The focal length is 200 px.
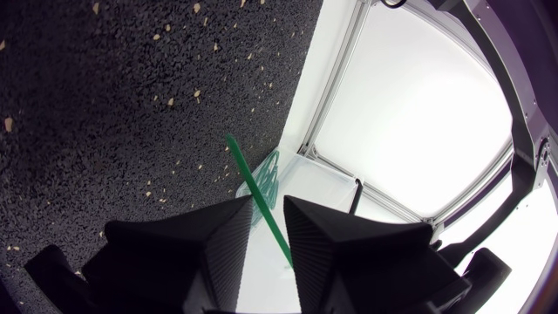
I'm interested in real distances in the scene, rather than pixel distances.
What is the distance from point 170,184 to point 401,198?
3.009 ft

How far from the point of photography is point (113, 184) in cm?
8.9

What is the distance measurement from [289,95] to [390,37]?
451 mm

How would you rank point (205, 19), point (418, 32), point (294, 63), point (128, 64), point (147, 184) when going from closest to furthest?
point (128, 64) → point (205, 19) → point (147, 184) → point (294, 63) → point (418, 32)

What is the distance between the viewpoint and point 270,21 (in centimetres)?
14.4

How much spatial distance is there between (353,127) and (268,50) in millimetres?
619

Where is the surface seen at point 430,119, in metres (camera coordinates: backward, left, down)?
(-0.512, -0.545, -0.093)

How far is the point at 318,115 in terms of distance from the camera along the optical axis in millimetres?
715

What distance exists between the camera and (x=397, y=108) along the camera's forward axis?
1.865ft

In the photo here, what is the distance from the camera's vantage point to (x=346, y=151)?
2.543ft

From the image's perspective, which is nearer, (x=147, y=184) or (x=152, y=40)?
(x=152, y=40)

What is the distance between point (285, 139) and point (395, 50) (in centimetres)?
45.0

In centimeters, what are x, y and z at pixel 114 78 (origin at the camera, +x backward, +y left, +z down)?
(-6.4, 6.9, -3.0)

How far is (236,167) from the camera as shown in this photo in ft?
0.852

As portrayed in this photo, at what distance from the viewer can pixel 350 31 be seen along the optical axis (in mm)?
484

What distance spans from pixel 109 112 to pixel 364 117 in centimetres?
72.4

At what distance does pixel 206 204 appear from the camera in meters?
0.231

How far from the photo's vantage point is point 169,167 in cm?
13.4

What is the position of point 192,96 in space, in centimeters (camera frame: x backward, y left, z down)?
(-11.9, 5.1, -3.3)

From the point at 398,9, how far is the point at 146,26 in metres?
0.651

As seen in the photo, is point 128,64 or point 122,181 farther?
point 122,181

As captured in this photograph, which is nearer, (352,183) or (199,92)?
(199,92)

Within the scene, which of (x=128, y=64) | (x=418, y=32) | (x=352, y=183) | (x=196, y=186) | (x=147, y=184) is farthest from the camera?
(x=418, y=32)
